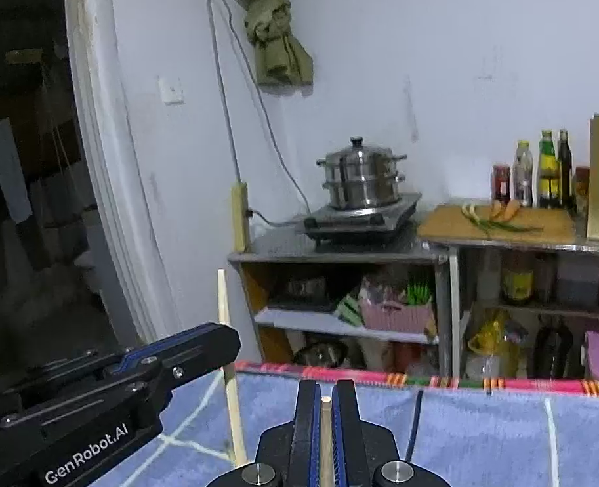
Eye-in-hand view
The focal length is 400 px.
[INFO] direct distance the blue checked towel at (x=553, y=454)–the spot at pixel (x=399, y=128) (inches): 52.1
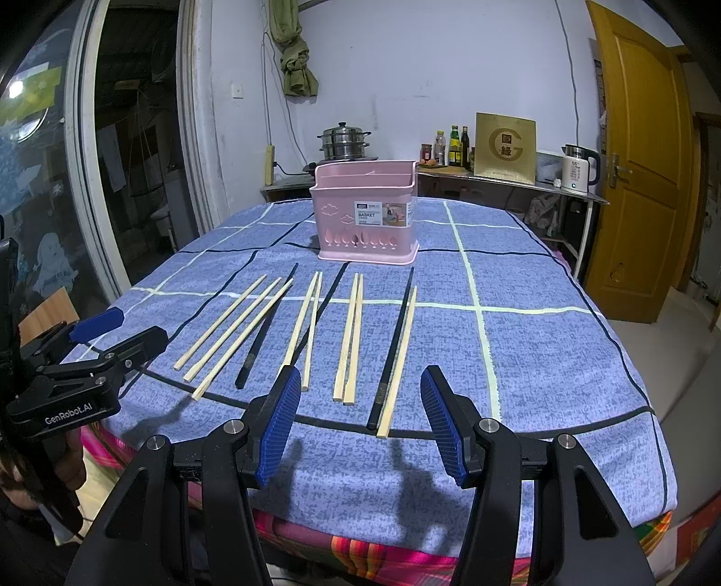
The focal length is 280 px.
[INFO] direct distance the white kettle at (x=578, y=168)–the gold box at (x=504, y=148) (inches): 15.3
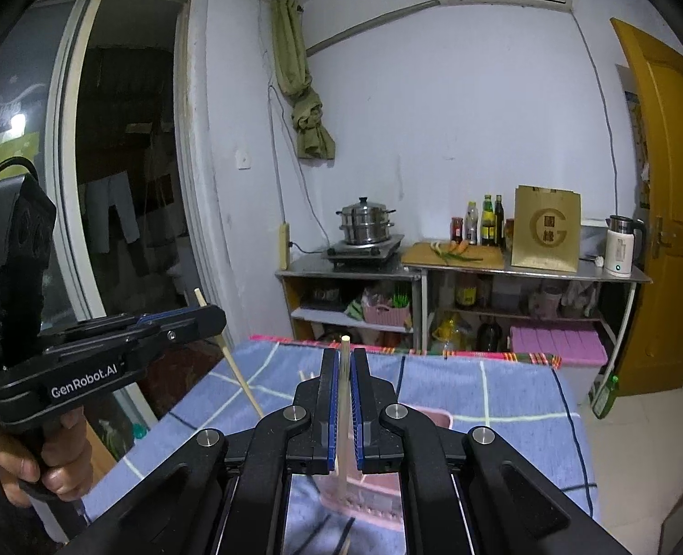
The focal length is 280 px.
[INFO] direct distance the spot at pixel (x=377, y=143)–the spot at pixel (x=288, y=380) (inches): 54.6
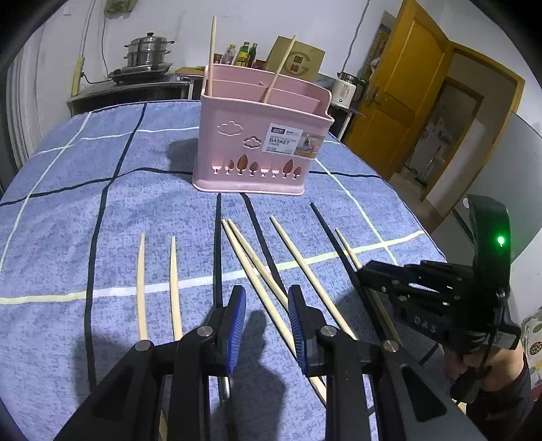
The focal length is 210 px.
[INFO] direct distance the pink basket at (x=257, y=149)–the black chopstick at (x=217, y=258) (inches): 4.8
